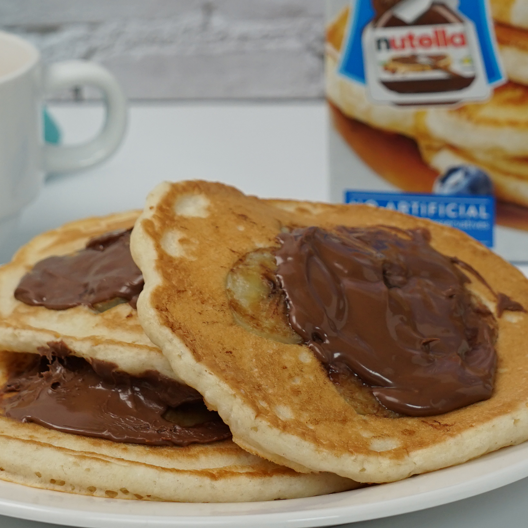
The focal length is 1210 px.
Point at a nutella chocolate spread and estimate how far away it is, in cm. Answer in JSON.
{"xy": [389, 315], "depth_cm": 35.2}
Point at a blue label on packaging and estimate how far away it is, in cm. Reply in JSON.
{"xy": [437, 209], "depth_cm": 48.4}
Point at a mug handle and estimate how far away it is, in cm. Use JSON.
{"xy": [111, 121], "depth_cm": 49.2}
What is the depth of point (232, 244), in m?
0.36
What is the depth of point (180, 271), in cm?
34.4
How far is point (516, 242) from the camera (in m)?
0.48
